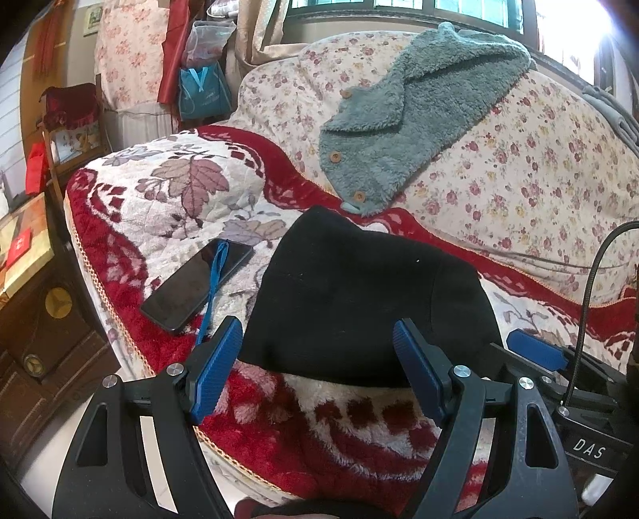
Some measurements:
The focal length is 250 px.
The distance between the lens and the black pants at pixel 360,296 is 8 inches.
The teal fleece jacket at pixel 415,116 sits 18 inches from the camera.
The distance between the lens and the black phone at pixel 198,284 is 11 inches.
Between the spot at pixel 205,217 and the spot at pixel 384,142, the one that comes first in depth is the spot at pixel 205,217.
